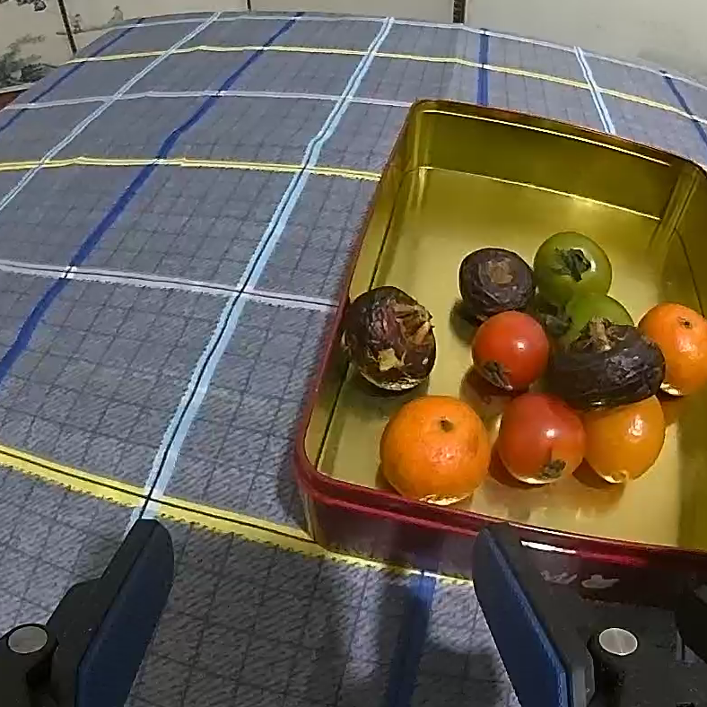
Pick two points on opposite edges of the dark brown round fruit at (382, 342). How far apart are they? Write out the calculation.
Real span ≈ 3.4 cm
Edges: (350, 359), (431, 318)
Span in the image = sqrt((431 - 350)^2 + (359 - 318)^2) = 91 px
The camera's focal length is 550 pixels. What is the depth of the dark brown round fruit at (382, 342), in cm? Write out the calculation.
Depth = focal length * real span / span in the image = 550 * 3.4 / 91 = 20.5 cm
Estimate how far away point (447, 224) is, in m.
0.28
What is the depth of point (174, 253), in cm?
27.8
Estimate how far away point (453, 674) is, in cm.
15.7
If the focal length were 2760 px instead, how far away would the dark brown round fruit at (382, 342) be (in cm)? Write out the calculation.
Depth = focal length * real span / span in the image = 2760 * 3.4 / 91 = 103.1 cm
